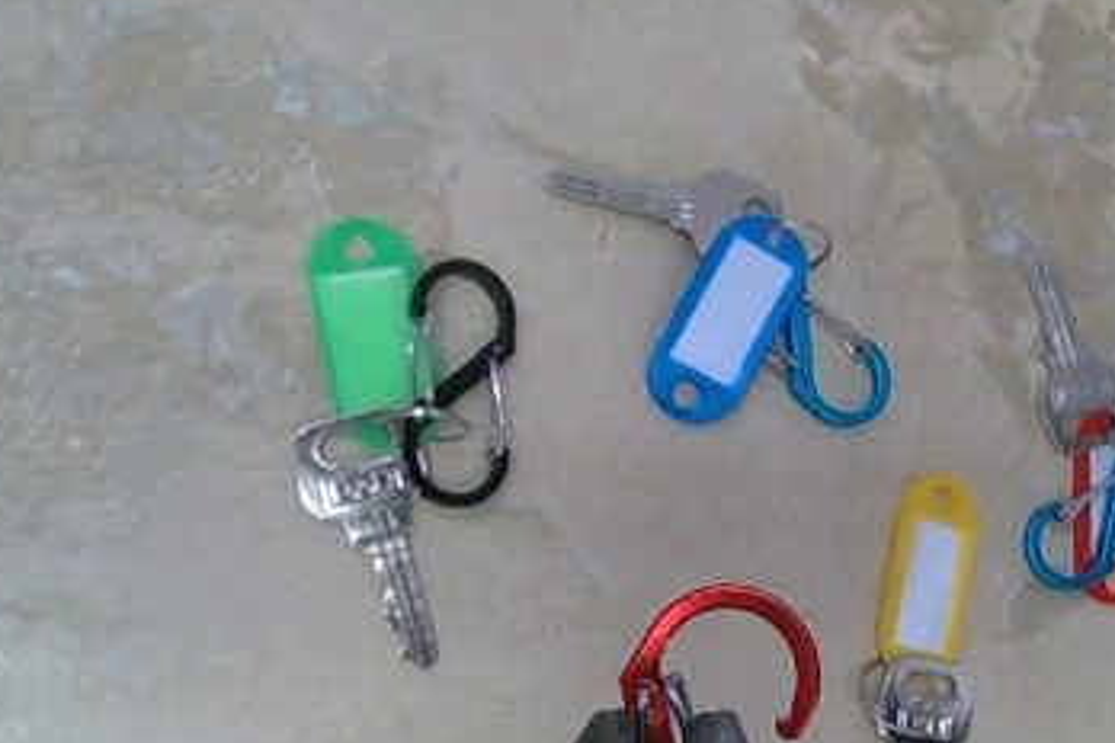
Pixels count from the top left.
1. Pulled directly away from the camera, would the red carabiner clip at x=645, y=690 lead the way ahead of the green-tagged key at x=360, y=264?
no
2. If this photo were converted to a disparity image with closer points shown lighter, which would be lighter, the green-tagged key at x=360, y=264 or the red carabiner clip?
the red carabiner clip
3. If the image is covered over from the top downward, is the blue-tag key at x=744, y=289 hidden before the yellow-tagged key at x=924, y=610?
yes
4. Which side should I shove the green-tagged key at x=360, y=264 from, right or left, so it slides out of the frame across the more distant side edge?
left
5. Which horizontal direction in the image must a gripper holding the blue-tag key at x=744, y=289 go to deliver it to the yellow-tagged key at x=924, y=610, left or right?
right
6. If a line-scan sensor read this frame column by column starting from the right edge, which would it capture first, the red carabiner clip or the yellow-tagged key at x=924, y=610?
the yellow-tagged key
